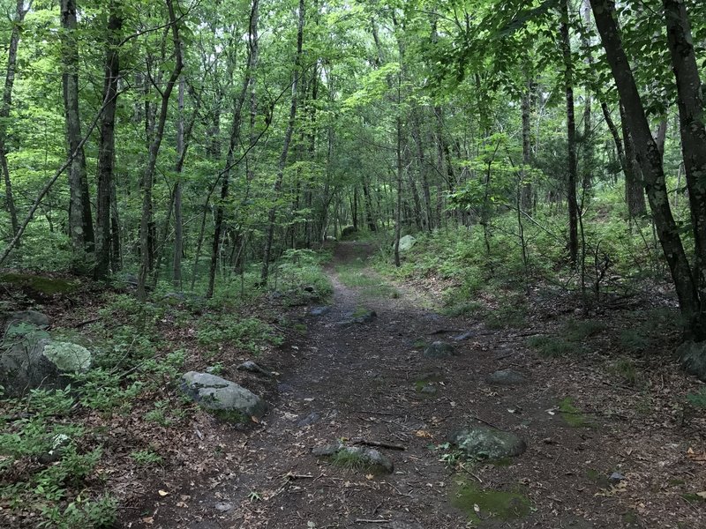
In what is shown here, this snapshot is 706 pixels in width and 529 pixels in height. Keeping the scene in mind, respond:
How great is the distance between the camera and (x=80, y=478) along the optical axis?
11.9 feet

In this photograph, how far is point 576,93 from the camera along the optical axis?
2130 cm

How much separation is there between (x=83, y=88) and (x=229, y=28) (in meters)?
9.61

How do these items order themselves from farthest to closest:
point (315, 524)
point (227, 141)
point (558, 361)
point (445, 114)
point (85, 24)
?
point (445, 114) → point (227, 141) → point (85, 24) → point (558, 361) → point (315, 524)

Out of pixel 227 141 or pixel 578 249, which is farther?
pixel 227 141

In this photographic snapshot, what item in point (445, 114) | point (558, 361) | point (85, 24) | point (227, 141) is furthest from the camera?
point (445, 114)

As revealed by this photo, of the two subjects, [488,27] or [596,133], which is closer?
[488,27]

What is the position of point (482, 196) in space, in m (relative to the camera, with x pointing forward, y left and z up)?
(10.81, -3.40, 1.80)

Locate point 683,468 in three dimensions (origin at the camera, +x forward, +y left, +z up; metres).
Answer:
(3.85, -3.10, -1.92)

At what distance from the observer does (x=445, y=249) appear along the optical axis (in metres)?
18.1

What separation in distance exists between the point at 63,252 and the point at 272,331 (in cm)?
577

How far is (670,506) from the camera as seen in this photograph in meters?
3.44

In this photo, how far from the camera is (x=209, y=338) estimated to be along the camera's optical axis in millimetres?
7465

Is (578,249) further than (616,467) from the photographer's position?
Yes

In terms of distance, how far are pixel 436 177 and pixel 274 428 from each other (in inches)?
759

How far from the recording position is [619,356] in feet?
20.5

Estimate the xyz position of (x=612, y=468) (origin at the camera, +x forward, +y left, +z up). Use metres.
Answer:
(4.07, -2.58, -2.03)

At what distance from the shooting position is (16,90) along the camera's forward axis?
15.3m

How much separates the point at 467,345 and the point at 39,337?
23.7ft

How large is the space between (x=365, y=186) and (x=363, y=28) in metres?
14.4

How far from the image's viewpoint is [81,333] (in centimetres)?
640

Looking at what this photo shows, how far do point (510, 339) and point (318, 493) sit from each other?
564 centimetres

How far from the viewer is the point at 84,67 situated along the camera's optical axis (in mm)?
9047
